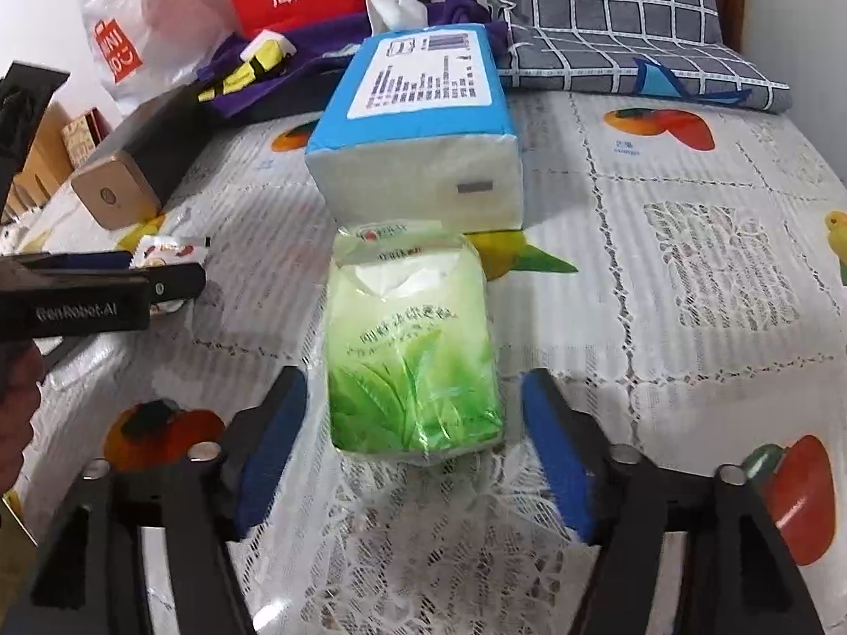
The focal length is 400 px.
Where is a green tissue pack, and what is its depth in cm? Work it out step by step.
Location: (408, 349)
Opposite edges: (324, 350), (489, 337)
Size in pixels = √((489 - 324)² + (350 - 337)²) = 166 px
Real size ≈ 5.1 cm
Depth = focal length × real size / size in pixels = 400 × 5.1 / 166 = 12.3 cm
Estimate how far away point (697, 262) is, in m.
0.15
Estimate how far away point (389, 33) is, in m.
0.24
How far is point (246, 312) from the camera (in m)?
0.18
